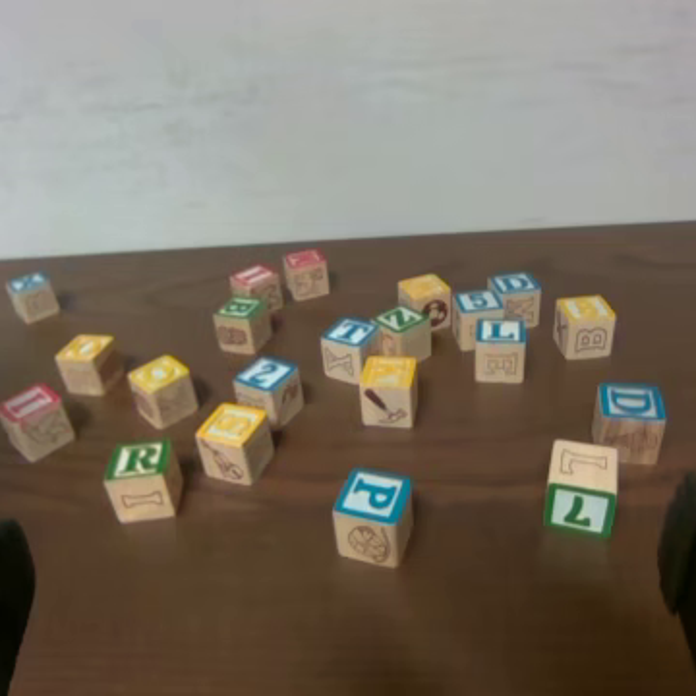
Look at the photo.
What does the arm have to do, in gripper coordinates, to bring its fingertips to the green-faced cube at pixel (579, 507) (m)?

0.108 m to the right, 0.117 m down and 0.161 m forward

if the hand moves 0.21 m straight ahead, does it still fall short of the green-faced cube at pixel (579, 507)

no

